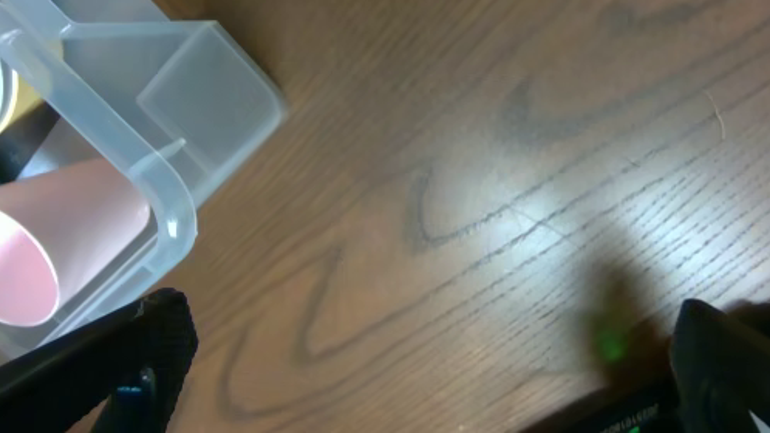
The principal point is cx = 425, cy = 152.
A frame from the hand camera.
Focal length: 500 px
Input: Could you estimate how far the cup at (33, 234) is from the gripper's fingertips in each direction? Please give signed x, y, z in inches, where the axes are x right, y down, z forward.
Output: (-7.1, 0.1, 5.3)
